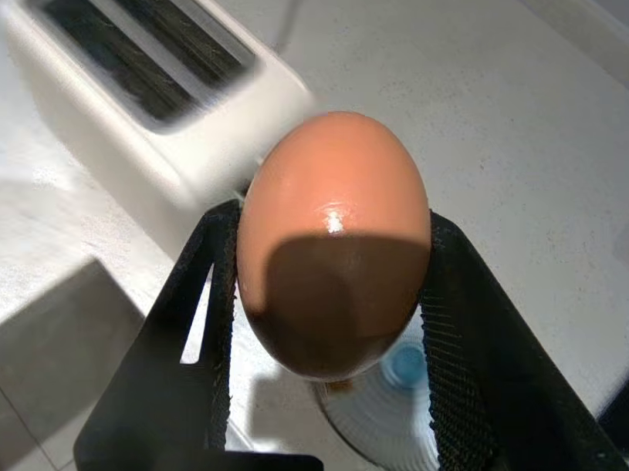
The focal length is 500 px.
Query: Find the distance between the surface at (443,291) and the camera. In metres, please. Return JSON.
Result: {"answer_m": 0.105}
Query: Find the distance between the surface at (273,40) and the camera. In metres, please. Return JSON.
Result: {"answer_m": 0.514}
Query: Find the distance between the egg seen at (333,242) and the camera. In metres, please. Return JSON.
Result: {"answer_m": 0.103}
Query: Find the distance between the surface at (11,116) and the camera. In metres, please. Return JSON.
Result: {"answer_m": 0.449}
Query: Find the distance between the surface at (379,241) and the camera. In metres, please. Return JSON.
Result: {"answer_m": 0.105}
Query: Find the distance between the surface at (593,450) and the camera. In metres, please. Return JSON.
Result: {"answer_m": 0.070}
